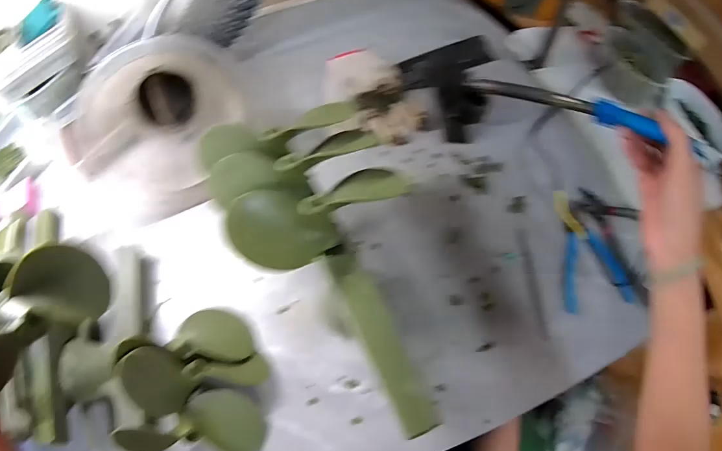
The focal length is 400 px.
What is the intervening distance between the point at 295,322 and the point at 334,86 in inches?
13.79

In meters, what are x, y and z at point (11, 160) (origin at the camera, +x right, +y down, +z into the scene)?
(-0.676, -0.177, 0.569)

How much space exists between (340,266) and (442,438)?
0.682 ft

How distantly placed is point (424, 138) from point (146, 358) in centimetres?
43.9

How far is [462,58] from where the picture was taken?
493 millimetres

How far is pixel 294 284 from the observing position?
17.91 inches

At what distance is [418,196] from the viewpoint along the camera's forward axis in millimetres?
499

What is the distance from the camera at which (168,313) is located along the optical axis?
432 millimetres

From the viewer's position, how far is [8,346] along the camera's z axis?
178mm

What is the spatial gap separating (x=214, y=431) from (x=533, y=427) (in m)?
0.95

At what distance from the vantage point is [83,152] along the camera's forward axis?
1.632 feet

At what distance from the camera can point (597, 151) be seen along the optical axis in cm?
54.4

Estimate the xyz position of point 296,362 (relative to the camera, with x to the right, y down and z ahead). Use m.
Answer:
(-0.067, 0.146, 0.406)

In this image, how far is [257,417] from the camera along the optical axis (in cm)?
36.9

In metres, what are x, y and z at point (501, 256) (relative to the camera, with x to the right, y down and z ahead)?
(0.170, 0.031, 0.461)

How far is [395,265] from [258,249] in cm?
17.7

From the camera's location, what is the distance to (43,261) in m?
0.22

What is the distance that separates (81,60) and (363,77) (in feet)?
1.83
